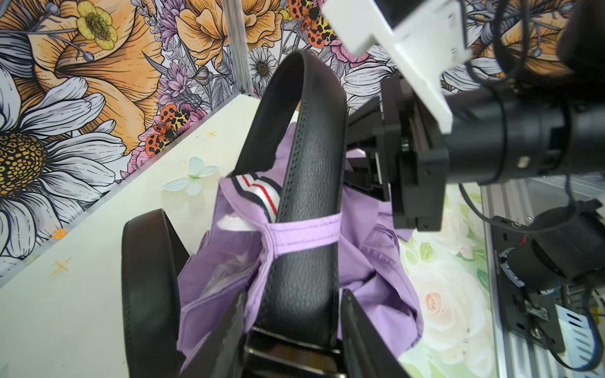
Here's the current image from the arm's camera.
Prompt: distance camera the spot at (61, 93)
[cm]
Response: The camera is 35.4 cm from the spot at (61, 93).

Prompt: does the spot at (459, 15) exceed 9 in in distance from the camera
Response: no

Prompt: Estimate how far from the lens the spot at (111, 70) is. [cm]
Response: Close to 40.8 cm.

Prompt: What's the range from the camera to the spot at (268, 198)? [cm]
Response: Somewhere near 10.5 cm.

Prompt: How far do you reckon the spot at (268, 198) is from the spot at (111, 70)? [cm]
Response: About 50.4 cm apart.

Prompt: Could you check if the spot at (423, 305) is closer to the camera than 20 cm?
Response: no

